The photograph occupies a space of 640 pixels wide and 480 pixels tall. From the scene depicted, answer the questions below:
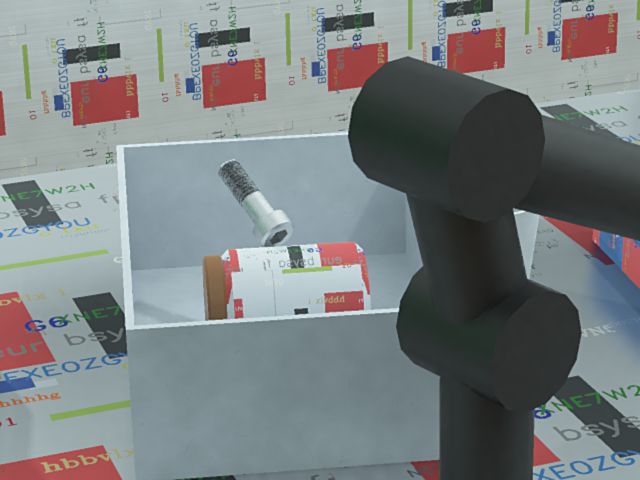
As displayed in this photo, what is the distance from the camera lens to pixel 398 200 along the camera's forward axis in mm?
1695

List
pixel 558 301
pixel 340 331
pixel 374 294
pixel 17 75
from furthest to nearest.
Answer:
1. pixel 17 75
2. pixel 374 294
3. pixel 340 331
4. pixel 558 301

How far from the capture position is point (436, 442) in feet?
4.474

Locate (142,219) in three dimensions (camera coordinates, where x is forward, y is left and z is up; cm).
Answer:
(167.3, 15.7, 1.8)

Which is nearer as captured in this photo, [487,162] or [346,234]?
[487,162]

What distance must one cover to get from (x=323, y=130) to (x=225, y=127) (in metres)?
0.123

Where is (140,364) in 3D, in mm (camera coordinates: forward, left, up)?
(1313, 125, -86)

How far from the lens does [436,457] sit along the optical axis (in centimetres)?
136.8

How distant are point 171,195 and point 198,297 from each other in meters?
0.099

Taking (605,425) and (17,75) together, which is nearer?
(605,425)

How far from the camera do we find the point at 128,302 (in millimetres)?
1343

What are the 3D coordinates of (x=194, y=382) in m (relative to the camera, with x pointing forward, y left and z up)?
(1.323, 0.088, -0.100)

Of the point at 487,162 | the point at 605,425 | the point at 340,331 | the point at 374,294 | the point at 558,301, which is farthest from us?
the point at 374,294

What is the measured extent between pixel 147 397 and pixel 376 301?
1.134ft

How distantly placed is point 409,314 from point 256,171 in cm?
51.3

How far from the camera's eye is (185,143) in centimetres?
165.1

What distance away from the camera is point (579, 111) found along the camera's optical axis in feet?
6.828

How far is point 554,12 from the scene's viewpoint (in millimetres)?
2304

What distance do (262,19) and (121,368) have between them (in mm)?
752

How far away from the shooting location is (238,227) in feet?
5.533

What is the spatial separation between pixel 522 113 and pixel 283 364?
1.064 feet

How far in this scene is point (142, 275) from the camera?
1680 mm
